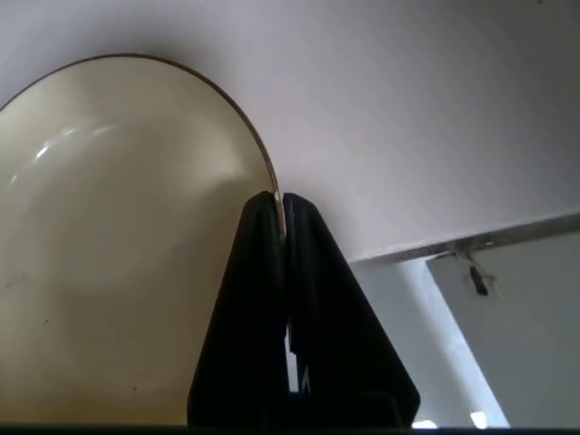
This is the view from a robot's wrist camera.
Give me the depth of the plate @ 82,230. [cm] 16.2
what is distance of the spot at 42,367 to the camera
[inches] 5.9
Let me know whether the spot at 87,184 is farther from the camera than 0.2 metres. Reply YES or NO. NO.
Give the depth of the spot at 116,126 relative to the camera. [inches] 6.3
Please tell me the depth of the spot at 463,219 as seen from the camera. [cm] 16.3
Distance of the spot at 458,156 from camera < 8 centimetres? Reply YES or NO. NO.
